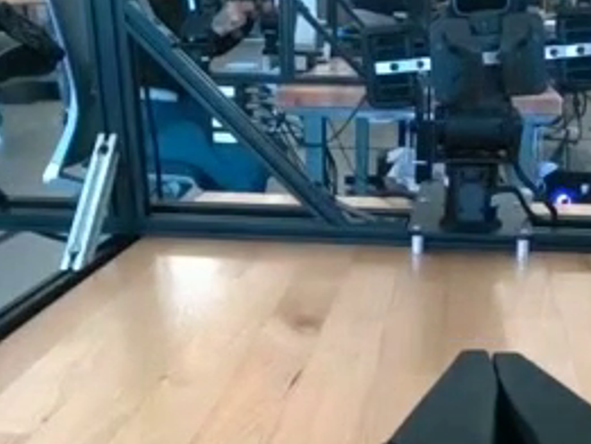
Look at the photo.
Query: What is the true 3D distance from the surface at (x=114, y=30) to the surface at (x=390, y=288)? Report lengths in cm.
Result: about 37.8 cm
Query: Depth reading at the surface at (x=390, y=288)? Report lengths in cm.
Result: about 64.7 cm
Query: I need to know which of the surface at (x=247, y=127) and the surface at (x=100, y=320) is farther from the camera.
Result: the surface at (x=247, y=127)
Query: Is the surface at (x=114, y=30) nearer than 40 cm to the camera or not? Return a boolean.
Result: false
Query: I need the actual distance from the surface at (x=100, y=320) to the surface at (x=247, y=127), not the on-screen one. Report lengths in cm.
Result: about 25.7 cm
Query: So how far away from us is the surface at (x=48, y=257) in this picture? Report lengths in cm.
Result: about 80.4 cm
